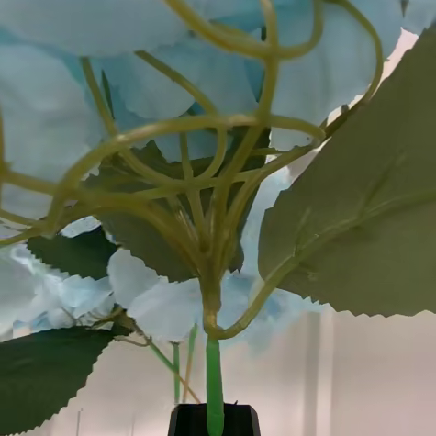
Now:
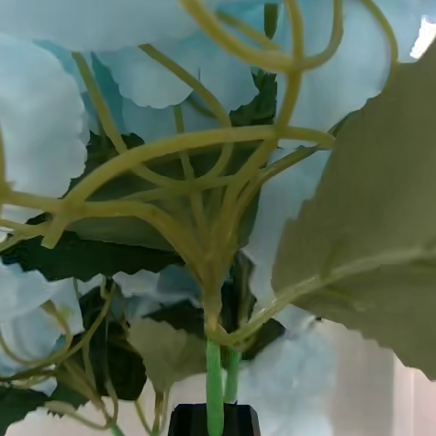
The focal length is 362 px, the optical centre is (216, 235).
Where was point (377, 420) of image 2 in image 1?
[318, 323]
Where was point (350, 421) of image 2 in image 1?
[300, 326]
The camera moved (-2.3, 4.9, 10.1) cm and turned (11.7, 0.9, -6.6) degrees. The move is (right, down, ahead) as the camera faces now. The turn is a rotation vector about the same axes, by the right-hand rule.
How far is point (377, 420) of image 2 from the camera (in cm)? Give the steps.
Match in image 1: (318, 323)
Lens distortion: small
Without the rotation = (318, 323) rotated by (-11.7, -0.9, 6.6) degrees = (304, 418)
Disparity in x = 304 - 377 = -73 px
Pixels from centre = 304 - 216 = 88 px
Depth = (focal length · move right - pixels from centre · move ahead) / disparity = (362 · (-2.3) - 88 · 10.1) / (-73) = (-832.6 - 888.8) / (-73) = -1721.4 / (-73) = 23.6 cm
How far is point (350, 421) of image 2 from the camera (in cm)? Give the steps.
Match in image 1: (300, 326)
Lens distortion: small
Without the rotation = (300, 326) rotated by (-11.7, -0.9, 6.6) degrees = (284, 419)
Disparity in x = 284 - 350 = -66 px
Pixels from centre = 284 - 216 = 68 px
Depth = (focal length · move right - pixels from centre · move ahead) / disparity = (362 · (-2.3) - 68 · 10.1) / (-66) = (-832.6 - 686.8) / (-66) = -1519.4 / (-66) = 23.0 cm
